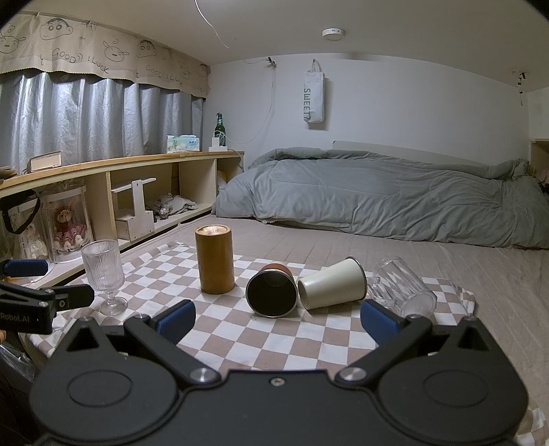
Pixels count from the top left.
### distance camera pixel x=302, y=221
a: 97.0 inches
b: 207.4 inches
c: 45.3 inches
c

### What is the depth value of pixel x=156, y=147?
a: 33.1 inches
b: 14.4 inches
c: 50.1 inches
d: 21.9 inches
c

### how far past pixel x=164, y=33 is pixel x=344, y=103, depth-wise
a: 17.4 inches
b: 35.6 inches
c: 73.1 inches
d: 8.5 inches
a

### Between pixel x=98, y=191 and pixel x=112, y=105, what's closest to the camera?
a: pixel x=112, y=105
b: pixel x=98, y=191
b

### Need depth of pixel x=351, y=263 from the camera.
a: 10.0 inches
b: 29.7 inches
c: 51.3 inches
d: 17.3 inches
d

